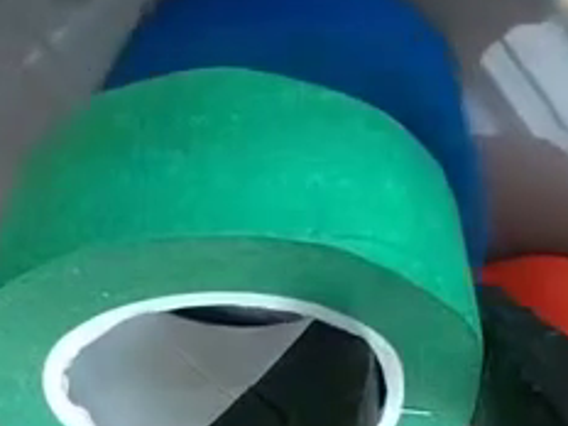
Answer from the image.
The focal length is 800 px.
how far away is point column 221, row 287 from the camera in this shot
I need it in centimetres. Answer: 8.3
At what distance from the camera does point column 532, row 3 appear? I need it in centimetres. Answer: 12.1
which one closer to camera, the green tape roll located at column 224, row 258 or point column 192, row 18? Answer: green tape roll located at column 224, row 258
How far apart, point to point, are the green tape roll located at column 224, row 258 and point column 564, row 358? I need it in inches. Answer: 1.4
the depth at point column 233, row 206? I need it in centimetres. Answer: 7.9
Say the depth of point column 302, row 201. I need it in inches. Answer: 3.2
